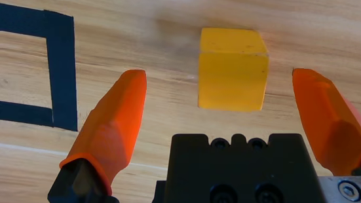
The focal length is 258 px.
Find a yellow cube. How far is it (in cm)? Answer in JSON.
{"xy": [233, 69], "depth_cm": 14.3}
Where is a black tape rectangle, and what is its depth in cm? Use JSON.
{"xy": [62, 64], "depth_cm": 18.9}
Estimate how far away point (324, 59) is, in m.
0.185
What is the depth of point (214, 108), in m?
0.155
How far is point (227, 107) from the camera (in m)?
0.154
